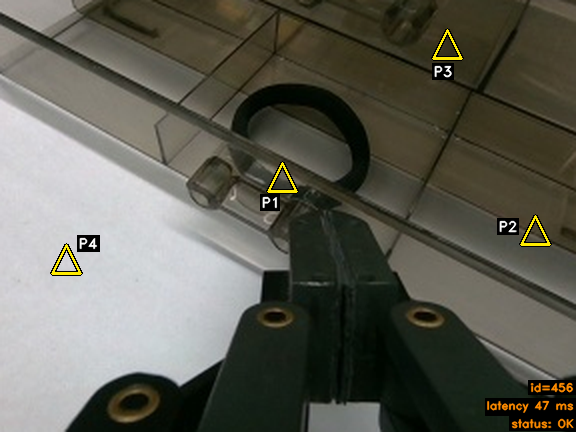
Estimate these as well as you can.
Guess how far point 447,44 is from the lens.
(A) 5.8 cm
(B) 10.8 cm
(B) 10.8 cm
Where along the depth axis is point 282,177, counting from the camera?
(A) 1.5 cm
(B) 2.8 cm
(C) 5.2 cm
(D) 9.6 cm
(D) 9.6 cm
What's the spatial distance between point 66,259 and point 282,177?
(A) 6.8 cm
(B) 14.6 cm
(A) 6.8 cm
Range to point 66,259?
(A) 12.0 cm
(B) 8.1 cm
(A) 12.0 cm
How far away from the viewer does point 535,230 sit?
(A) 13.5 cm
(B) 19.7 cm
(A) 13.5 cm
